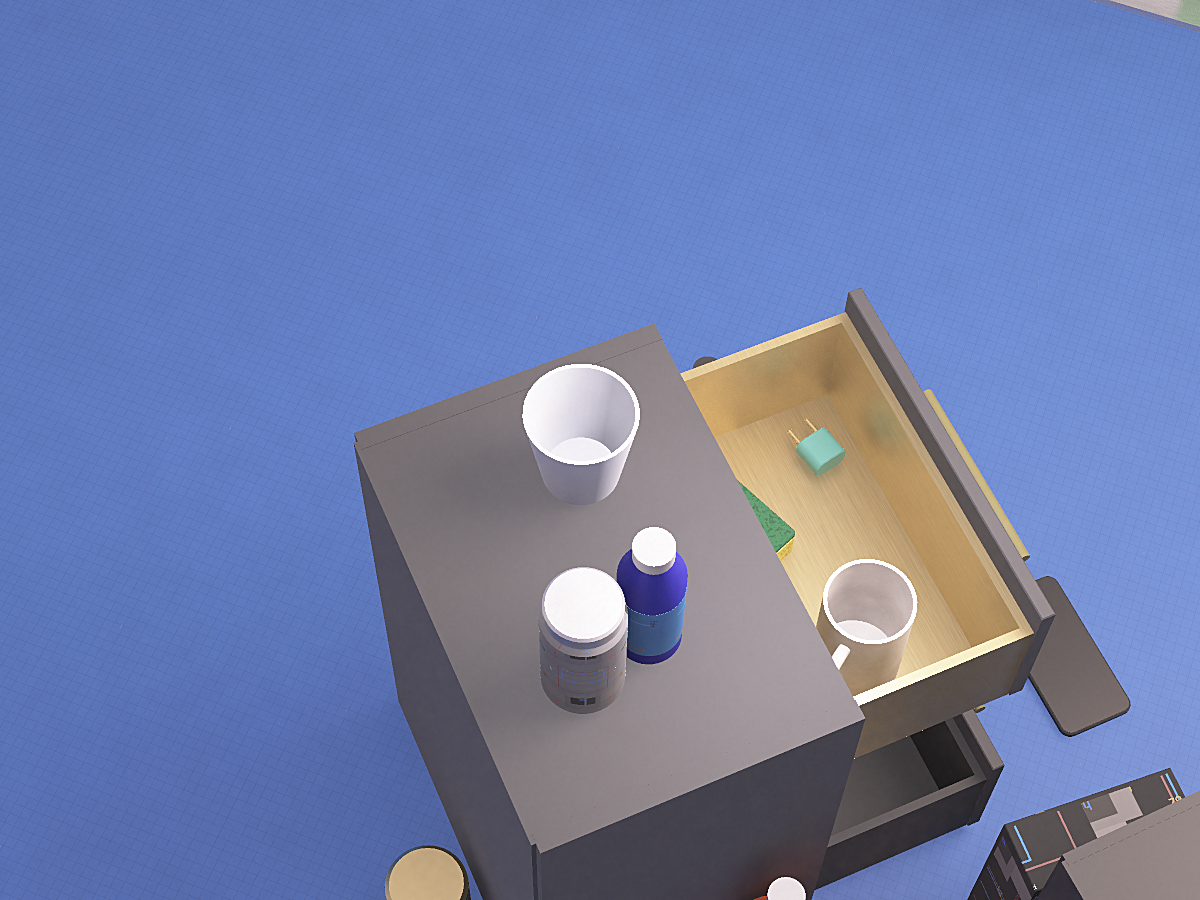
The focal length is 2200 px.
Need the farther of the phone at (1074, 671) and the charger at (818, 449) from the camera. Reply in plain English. Ranking the phone at (1074, 671) and the charger at (818, 449) by depth, the farther comes out as the phone.
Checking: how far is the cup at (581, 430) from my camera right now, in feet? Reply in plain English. The cup at (581, 430) sits 5.6 ft from the camera.
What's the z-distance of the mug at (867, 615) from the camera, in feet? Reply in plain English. The camera sees the mug at (867, 615) at a depth of 5.9 ft.
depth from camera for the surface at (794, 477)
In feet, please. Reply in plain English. In camera coordinates, the surface at (794, 477) has a depth of 6.2 ft.
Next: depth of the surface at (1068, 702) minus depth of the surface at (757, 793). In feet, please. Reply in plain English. The surface at (1068, 702) sits deeper in the scene than the surface at (757, 793), by 1.7 ft.
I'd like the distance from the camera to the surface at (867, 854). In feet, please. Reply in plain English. Measured from the camera, the surface at (867, 854) is 6.6 ft away.
